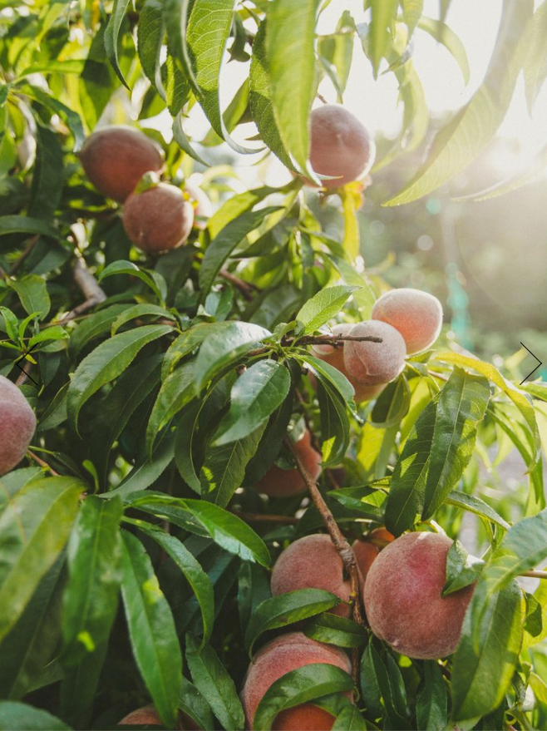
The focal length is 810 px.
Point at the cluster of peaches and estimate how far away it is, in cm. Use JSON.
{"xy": [143, 189], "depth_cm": 61.9}
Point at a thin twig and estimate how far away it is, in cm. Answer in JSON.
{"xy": [337, 541], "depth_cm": 49.6}
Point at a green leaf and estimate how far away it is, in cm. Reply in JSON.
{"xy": [436, 450], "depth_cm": 45.8}
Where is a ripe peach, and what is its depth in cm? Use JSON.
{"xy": [415, 598], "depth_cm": 45.5}
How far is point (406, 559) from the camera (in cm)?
46.7
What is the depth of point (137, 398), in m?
0.490
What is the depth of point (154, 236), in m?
0.623
